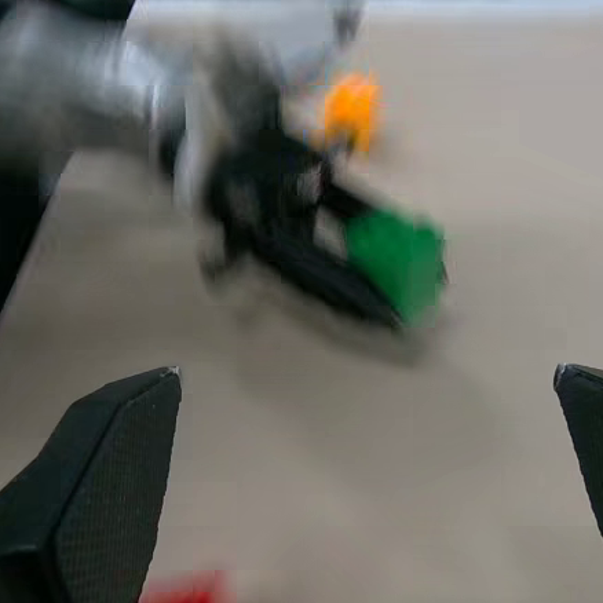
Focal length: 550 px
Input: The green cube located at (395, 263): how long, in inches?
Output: 2.0
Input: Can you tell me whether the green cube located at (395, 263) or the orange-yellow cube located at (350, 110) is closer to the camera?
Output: green cube
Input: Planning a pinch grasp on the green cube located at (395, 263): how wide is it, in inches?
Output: 1.4
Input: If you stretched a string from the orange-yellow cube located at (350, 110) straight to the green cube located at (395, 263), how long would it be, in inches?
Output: 7.7
